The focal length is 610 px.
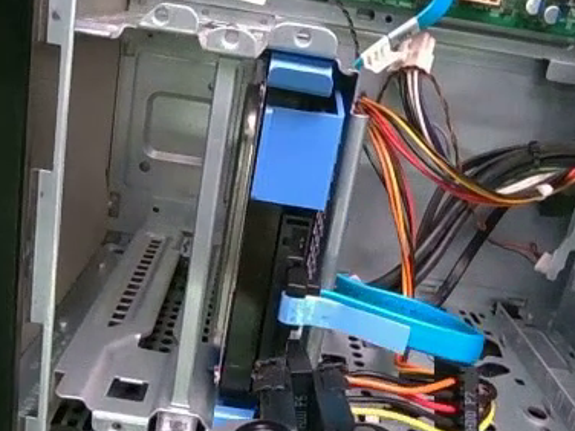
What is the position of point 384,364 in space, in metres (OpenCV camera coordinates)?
(0.043, 0.066, 0.277)

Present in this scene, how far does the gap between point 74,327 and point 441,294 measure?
0.195 metres

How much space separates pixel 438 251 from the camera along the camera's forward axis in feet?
0.906

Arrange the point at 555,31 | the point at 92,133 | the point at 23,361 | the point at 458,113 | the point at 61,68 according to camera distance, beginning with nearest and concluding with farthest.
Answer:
the point at 61,68 → the point at 23,361 → the point at 92,133 → the point at 555,31 → the point at 458,113

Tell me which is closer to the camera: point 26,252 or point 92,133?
point 26,252

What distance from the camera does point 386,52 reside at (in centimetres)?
24.4

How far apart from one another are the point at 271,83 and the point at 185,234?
0.626 feet

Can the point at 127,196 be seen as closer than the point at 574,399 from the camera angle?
No

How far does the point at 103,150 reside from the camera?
29.4cm

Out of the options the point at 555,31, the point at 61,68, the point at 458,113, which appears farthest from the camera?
the point at 458,113

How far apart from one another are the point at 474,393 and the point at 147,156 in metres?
0.210

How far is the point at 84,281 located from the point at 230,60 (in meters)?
0.151

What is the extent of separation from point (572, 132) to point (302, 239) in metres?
0.210

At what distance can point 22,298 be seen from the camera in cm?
16.0

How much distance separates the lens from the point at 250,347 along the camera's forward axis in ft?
0.613

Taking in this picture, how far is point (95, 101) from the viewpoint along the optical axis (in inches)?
10.52

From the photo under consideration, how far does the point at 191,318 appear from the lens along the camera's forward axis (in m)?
0.182

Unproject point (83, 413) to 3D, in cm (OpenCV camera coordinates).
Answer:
(-6.3, 6.1, 18.6)

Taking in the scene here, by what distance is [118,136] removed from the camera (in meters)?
0.317

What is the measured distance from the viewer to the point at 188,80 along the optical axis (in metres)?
0.309

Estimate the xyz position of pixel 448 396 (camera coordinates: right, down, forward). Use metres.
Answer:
(0.045, 0.050, 0.175)

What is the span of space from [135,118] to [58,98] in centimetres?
17.1

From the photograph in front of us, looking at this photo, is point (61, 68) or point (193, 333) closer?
point (61, 68)
